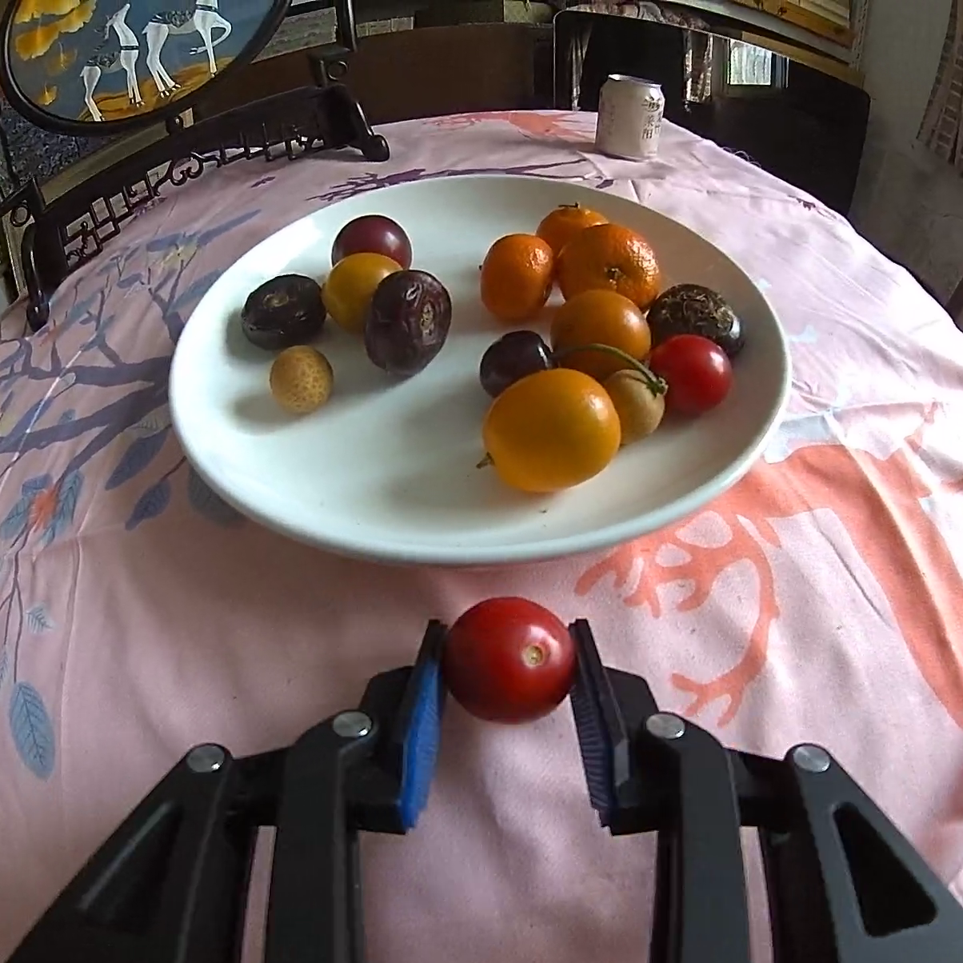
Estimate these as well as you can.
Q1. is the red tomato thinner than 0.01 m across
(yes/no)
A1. no

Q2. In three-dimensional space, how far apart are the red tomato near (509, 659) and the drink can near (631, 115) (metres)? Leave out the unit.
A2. 0.49

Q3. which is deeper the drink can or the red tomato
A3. drink can

